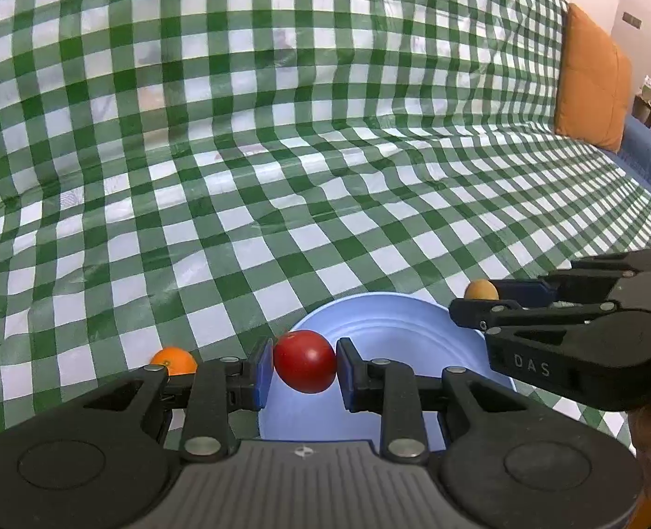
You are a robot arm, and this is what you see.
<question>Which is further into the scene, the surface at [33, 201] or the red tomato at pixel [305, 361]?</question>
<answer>surface at [33, 201]</answer>
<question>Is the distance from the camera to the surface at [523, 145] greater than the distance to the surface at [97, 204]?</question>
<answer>yes</answer>
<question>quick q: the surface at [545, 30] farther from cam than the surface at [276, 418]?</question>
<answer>yes</answer>
